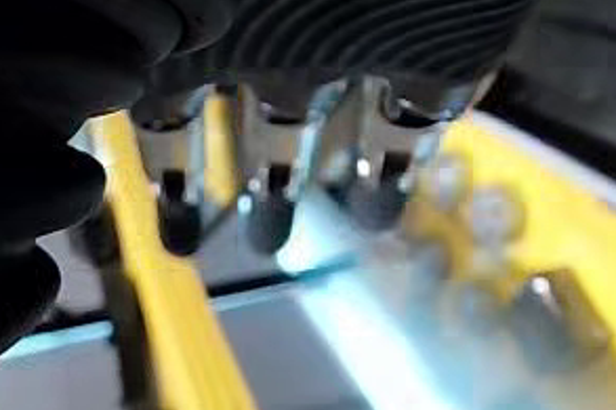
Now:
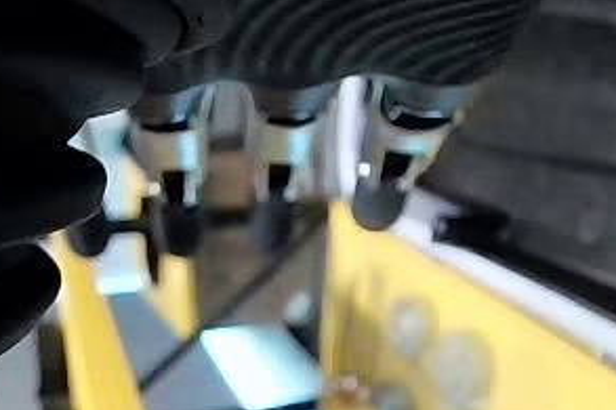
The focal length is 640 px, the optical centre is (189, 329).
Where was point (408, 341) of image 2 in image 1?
[446, 195]
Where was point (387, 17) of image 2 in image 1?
on the gripper
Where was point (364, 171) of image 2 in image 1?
on the gripper
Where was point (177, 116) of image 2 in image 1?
on the gripper
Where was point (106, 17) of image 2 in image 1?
on the gripper
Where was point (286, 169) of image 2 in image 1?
on the gripper
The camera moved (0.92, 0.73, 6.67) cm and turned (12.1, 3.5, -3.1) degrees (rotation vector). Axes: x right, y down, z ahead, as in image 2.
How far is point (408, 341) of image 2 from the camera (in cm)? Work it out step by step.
Same point in image 1: (446, 195)
Lens distortion: small
With the camera's turn undone = (446, 195) rotated by (-12.1, -3.5, 3.1) degrees = (400, 346)
Parallax in x = 400 − 408 = -8 px, too small to triangulate
Estimated depth ≈ 91.8 cm
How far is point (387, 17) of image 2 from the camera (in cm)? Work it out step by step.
Same point in image 1: it moves with the camera, so can't triangulate
Estimated depth ≈ 9.4 cm
